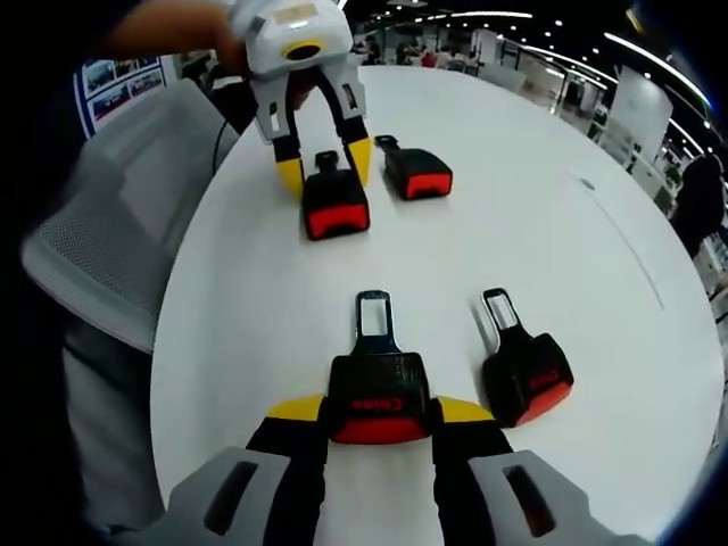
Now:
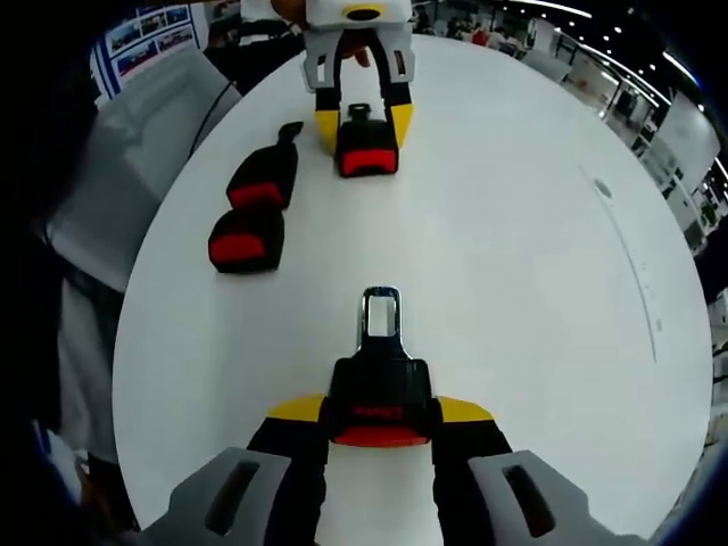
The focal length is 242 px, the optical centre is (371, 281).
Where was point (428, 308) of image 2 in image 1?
[518, 302]
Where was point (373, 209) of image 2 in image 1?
[444, 229]
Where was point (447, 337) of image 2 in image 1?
[537, 320]
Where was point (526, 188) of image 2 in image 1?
[539, 197]
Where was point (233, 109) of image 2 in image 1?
[237, 146]
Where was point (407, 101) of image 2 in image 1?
moved
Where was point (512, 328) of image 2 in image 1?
[571, 304]
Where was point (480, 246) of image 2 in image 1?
[530, 248]
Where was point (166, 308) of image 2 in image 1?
[232, 361]
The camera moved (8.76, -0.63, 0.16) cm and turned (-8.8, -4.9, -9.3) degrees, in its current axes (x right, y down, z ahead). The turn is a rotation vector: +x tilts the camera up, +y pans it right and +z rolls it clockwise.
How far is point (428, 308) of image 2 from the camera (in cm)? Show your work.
In image 1: (518, 302)
Lens distortion: too large to triangulate
Depth ≈ 15.0 cm
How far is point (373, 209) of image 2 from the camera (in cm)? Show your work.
In image 1: (444, 229)
Lens distortion: small
Corrected for the turn = (444, 229) rotated by (8.8, 4.9, 9.3) degrees = (482, 202)
Shift in x = 482 - 373 = 109 px
Pixels from centre = 482 - 371 = 111 px
Depth = (focal length × move right - pixels from centre × move ahead) / shift = (242 × 8.76 - 111 × 0.16) / 109 = (2119.92 - 17.76) / 109 = 2102.16 / 109 = 19.3 cm
